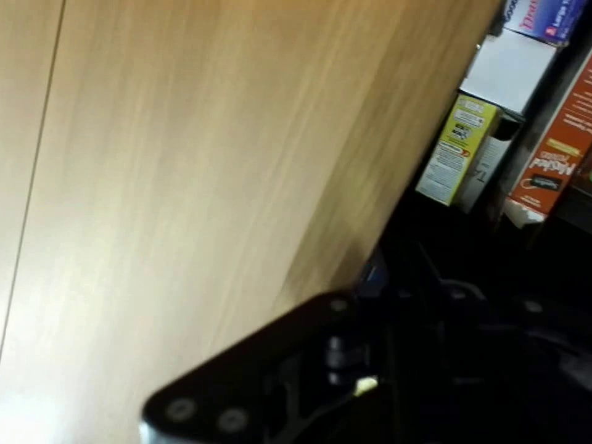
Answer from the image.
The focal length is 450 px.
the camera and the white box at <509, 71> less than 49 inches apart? yes
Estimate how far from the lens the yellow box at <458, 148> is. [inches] 21
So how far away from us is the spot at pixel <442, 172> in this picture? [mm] 556
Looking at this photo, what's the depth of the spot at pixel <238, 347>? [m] 0.10
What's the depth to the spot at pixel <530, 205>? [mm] 506
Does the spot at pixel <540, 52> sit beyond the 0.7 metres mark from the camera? no
